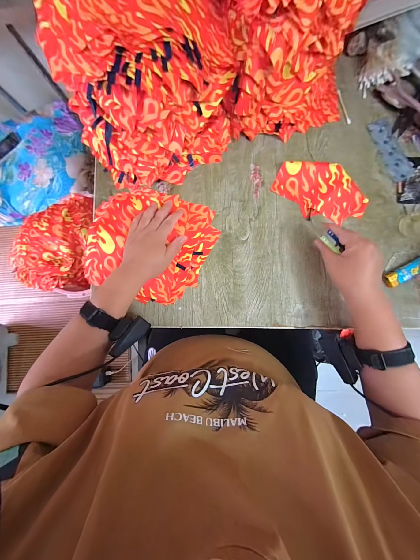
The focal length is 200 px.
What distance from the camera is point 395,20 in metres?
0.340

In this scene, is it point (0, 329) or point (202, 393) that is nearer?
point (202, 393)

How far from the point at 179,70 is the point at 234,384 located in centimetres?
40.6

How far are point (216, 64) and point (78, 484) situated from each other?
1.695 ft

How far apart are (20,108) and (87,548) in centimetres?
116.0

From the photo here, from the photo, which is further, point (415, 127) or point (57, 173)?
point (57, 173)

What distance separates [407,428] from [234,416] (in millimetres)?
203

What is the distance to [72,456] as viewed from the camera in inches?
7.15

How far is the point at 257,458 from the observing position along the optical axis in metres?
0.185

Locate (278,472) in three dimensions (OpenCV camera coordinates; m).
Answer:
(0.059, 0.167, 0.175)

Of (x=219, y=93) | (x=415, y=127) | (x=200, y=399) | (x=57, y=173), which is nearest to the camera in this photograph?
(x=200, y=399)

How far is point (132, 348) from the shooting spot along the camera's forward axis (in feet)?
2.277

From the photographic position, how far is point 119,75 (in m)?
0.245

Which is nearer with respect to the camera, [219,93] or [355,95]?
[219,93]

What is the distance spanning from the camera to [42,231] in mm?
558

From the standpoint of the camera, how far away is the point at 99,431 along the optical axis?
7.98 inches

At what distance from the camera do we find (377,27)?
0.351 meters

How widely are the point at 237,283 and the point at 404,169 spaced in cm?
36.1

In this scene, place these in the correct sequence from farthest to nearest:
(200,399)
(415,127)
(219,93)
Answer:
1. (415,127)
2. (219,93)
3. (200,399)

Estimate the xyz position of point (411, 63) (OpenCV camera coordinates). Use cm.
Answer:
(34.8, -37.4, 34.8)

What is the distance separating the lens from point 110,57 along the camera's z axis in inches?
9.37

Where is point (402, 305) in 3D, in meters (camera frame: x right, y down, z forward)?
(0.333, 0.044, 0.348)

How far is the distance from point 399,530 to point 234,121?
0.545 m
